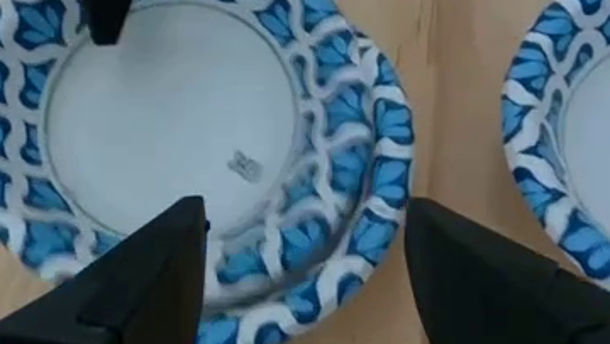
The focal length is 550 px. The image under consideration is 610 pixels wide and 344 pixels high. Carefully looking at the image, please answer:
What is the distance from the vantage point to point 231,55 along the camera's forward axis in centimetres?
27.3

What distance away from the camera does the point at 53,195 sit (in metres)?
0.26

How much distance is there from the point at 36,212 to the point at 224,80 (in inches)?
4.25

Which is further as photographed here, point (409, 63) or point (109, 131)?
point (409, 63)

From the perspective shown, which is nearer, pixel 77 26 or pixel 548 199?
pixel 548 199

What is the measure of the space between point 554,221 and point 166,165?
174 mm

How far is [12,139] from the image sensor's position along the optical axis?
251mm

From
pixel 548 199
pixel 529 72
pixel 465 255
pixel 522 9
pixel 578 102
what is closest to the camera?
pixel 465 255

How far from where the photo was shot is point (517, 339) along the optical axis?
73mm

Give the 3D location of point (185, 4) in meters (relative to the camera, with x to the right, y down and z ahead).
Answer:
(-0.062, -0.086, 0.274)

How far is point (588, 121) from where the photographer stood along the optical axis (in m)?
0.27

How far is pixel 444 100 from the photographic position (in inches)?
11.80

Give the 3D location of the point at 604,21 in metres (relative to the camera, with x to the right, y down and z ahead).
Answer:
(0.140, -0.071, 0.262)

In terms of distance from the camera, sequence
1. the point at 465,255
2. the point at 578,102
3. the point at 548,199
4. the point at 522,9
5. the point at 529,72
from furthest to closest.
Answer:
the point at 522,9 → the point at 578,102 → the point at 529,72 → the point at 548,199 → the point at 465,255

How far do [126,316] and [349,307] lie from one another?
21.4cm

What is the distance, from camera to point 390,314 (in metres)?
0.26

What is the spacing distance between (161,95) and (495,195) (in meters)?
0.17

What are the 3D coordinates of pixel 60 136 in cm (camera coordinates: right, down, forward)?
(-12.4, -1.8, 26.8)

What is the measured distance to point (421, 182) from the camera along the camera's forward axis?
11.16 inches

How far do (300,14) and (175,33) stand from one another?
0.221ft

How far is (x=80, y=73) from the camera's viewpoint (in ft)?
0.89
